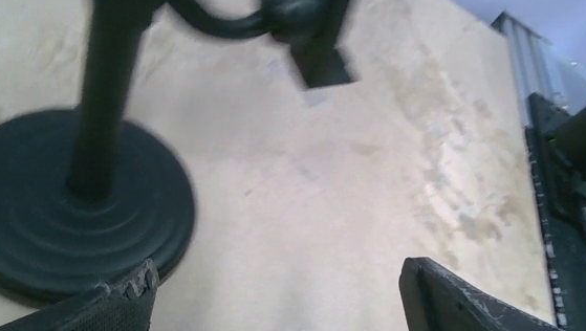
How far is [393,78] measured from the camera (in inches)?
17.57

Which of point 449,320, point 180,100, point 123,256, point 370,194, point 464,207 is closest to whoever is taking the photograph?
point 449,320

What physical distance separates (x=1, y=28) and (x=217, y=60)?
13.5cm

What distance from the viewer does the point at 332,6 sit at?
16.0 cm

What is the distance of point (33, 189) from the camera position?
21.4 centimetres

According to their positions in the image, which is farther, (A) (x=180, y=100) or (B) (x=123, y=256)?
(A) (x=180, y=100)

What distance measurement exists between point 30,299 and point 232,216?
0.11 meters

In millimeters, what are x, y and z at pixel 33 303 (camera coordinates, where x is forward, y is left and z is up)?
(195, 112, -60)

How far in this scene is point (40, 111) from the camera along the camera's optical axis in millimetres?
239

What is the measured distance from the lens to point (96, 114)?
6.84 inches

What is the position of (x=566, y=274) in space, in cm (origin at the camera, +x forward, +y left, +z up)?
(37.9, -24.1, -9.6)

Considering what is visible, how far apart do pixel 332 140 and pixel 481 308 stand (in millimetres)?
258

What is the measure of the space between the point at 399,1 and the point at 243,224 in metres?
0.41

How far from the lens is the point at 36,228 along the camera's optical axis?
0.20 meters

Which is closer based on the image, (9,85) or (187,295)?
(187,295)

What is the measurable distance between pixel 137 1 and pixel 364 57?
0.33m

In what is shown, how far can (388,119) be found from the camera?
0.40 metres

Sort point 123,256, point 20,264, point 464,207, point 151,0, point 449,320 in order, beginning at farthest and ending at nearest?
point 464,207 > point 123,256 > point 20,264 > point 151,0 > point 449,320

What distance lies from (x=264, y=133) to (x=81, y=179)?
0.467ft

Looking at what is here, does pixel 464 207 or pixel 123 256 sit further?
pixel 464 207

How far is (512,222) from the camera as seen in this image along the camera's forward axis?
394mm

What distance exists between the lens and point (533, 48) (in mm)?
670

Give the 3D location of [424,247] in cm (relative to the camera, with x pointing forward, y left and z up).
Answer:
(32.7, -9.7, -6.1)
